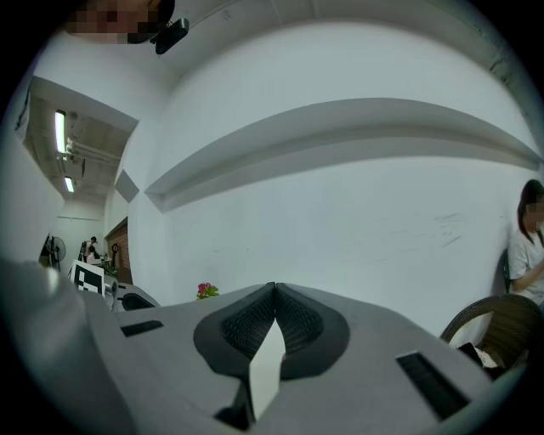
Question: Range to the spot at pixel (252, 268)? I need it in millimetres.
Answer: 524

Question: What's the camera's distance to the spot at pixel (383, 279)? I need it in millimetres.
Answer: 355

Question: Looking at this photo, what's the depth of the spot at pixel (338, 185)? I need it in millimetres.
Answer: 436

Question: Is it the case that the spot at pixel (256, 273) lies farther from the camera than the spot at pixel (381, 211)? Return a boolean.
Answer: true

Question: For the log: distance between the spot at pixel (256, 273) and the spot at pixel (325, 111)? I need it in millimetres.
Answer: 672

Question: distance from camera to the spot at pixel (325, 111)? I need it in millimetres.
Answer: 350

Question: distance camera the spot at pixel (335, 105)
I need it in millimetres.
Answer: 322

